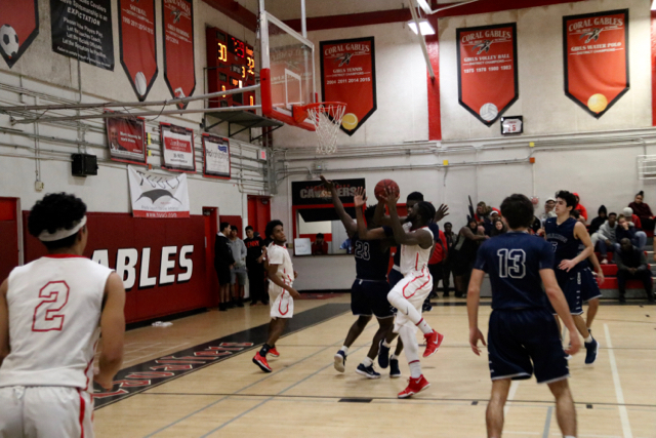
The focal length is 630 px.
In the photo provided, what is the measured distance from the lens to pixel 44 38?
10.3 m

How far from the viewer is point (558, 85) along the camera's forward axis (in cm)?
1700

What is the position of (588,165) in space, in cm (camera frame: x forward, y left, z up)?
(1666, -686, 140)

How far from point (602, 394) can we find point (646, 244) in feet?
36.9

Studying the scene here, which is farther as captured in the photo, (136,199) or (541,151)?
(541,151)

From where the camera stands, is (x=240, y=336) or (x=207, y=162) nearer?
(x=240, y=336)

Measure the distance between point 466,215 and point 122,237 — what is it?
9.59 meters

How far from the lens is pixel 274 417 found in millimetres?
5469

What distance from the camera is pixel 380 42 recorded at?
18312 millimetres

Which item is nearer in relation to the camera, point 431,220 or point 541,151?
point 431,220

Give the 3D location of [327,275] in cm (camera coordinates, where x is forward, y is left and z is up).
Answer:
(1848, 1, -165)

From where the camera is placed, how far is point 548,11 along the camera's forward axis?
56.1 feet

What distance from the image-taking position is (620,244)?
1396 centimetres

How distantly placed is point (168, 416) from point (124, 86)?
8.28m

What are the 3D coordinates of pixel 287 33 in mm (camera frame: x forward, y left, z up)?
(10891, 697, 3192)

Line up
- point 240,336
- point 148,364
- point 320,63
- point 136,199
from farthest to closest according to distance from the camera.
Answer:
point 320,63 → point 136,199 → point 240,336 → point 148,364

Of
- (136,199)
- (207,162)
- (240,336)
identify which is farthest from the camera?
(207,162)

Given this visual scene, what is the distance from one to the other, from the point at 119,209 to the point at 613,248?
10.7 metres

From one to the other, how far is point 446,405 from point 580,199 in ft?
40.7

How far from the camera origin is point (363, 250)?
678cm

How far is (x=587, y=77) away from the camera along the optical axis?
55.0 feet

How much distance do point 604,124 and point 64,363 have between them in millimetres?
16700

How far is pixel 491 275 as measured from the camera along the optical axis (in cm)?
405
